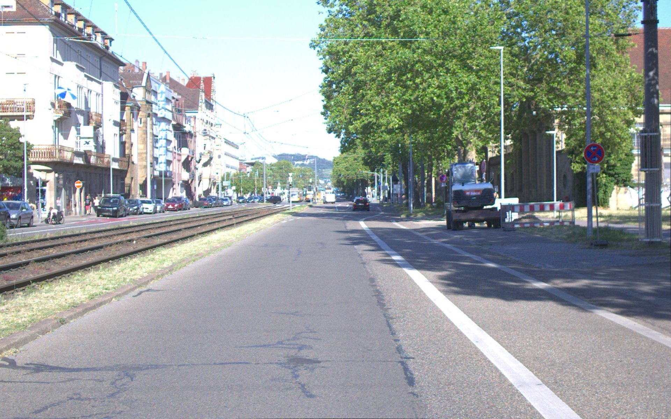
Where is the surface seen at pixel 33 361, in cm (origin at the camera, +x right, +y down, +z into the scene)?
(-271, 140, 1081)

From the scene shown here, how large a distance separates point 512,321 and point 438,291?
424 cm

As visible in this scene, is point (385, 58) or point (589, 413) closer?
point (589, 413)

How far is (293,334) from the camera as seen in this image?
42.9ft

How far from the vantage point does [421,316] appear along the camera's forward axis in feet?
49.8

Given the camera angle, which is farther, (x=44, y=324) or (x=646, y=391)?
(x=44, y=324)

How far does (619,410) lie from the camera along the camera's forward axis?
28.4 ft

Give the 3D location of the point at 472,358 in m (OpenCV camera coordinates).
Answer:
(1.31, 1.43, 11.26)

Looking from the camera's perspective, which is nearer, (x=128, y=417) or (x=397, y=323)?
(x=128, y=417)

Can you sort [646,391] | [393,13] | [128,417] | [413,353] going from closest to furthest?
[128,417]
[646,391]
[413,353]
[393,13]

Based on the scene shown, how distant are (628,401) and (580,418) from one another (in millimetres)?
931

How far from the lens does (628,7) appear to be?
69.8 meters

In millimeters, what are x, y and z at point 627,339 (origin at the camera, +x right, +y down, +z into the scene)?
(3232, 1469, 13150)

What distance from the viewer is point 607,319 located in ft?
50.4

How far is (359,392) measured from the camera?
9.14 meters

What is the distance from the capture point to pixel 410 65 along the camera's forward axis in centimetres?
6211

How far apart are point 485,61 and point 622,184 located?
74.1 feet

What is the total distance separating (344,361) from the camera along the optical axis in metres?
11.0

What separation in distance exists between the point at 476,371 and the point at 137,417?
3.40 meters

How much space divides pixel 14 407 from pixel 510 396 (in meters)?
3.63

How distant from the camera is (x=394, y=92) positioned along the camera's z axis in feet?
205

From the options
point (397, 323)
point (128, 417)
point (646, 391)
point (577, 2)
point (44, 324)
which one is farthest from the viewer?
point (577, 2)

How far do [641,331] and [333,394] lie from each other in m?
6.05
